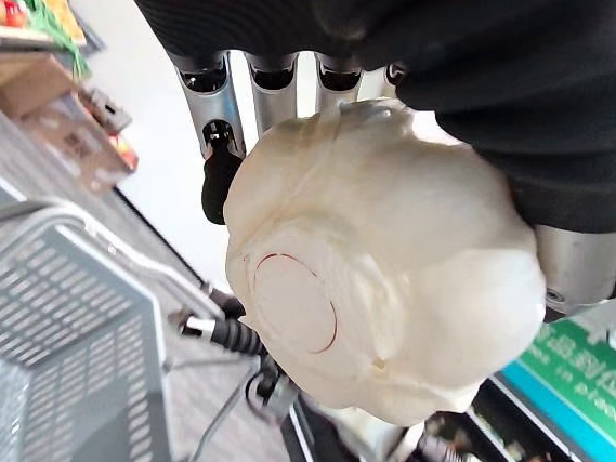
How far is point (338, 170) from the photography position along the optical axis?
86mm

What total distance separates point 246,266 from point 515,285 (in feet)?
0.228

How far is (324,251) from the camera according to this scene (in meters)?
0.080

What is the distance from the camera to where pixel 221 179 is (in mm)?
129

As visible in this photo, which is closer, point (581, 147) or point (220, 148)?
point (581, 147)

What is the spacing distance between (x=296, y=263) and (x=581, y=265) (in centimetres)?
6.7

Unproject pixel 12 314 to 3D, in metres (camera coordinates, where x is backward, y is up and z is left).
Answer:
(-0.384, -0.096, 0.341)

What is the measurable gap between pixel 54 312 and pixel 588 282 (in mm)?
507

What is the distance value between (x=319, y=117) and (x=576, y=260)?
2.89 inches

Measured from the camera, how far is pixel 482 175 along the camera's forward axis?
74 mm

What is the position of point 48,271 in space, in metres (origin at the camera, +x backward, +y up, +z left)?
(-0.376, -0.045, 0.293)

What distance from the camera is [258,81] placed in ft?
0.396

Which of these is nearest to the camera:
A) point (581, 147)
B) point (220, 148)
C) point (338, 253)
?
point (581, 147)

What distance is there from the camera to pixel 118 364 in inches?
15.47

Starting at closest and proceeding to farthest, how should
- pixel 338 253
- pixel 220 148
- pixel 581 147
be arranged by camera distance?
pixel 581 147 → pixel 338 253 → pixel 220 148

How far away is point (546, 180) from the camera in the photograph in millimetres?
59

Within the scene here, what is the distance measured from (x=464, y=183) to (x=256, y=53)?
59 millimetres

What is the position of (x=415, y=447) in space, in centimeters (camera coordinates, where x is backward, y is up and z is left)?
(-29.4, -19.8, -9.8)

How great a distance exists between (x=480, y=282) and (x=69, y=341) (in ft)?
1.701

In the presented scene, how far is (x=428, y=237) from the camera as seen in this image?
0.076 meters

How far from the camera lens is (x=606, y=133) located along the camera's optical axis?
1.89 inches

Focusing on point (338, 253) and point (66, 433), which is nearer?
point (338, 253)

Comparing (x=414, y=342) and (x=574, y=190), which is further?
(x=414, y=342)
